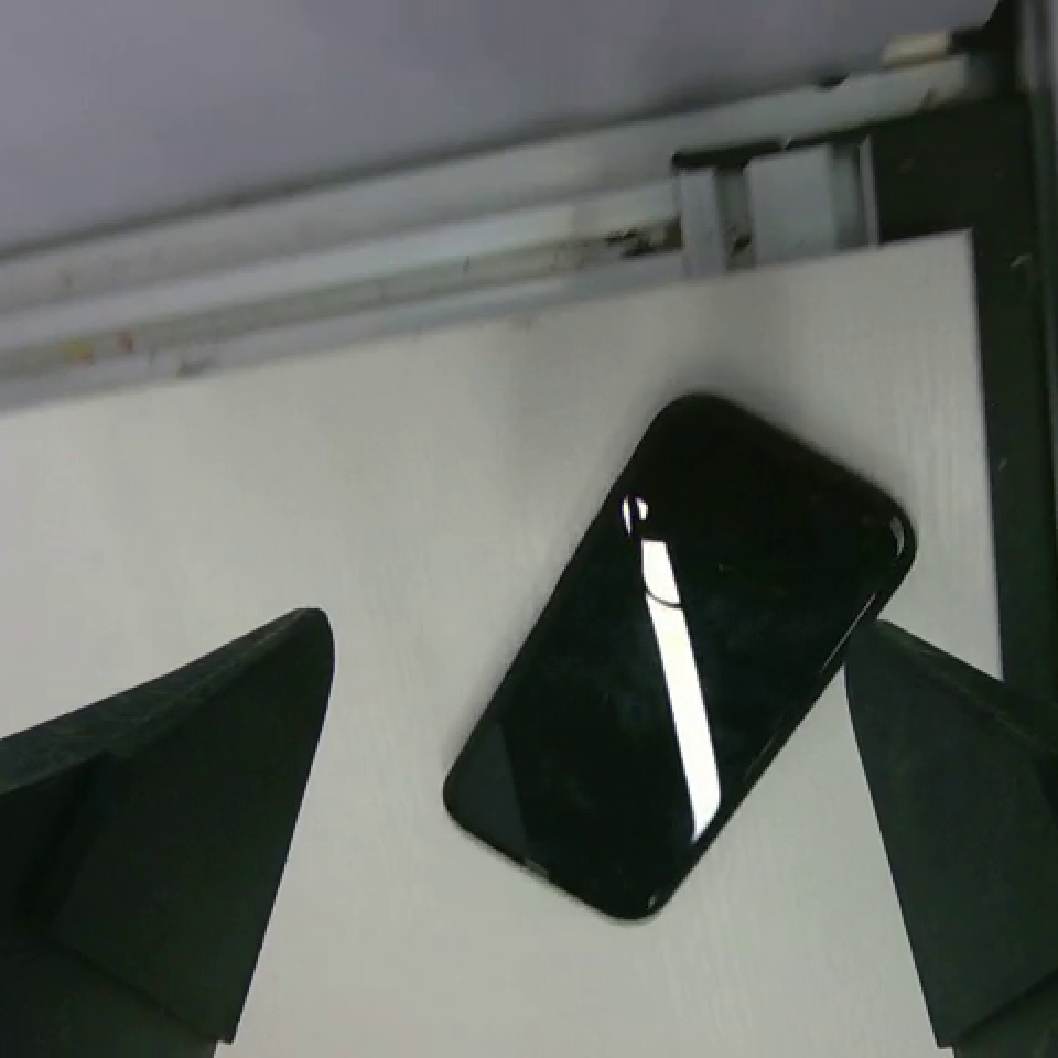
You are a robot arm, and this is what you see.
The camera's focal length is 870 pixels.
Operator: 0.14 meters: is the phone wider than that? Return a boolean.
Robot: False
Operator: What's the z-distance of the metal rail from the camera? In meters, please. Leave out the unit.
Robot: 0.241
